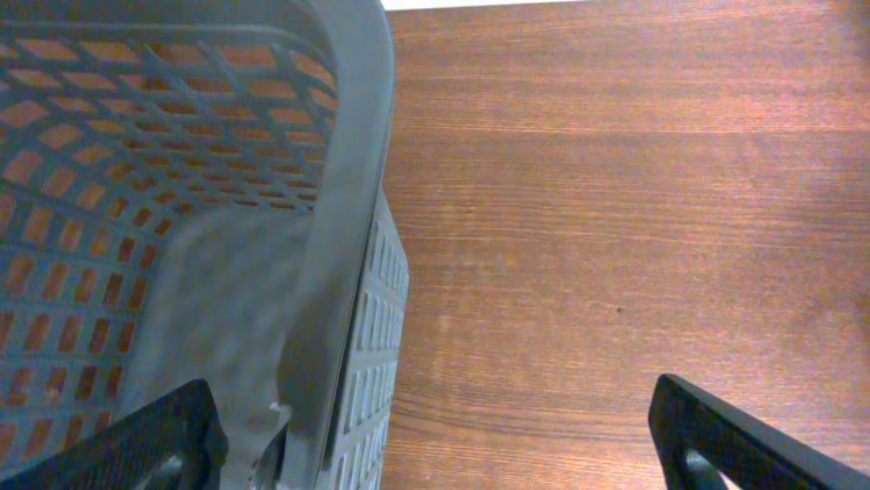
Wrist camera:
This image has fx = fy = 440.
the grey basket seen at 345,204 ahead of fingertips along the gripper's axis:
4.3 cm
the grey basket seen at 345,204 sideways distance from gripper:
left 2.4 cm
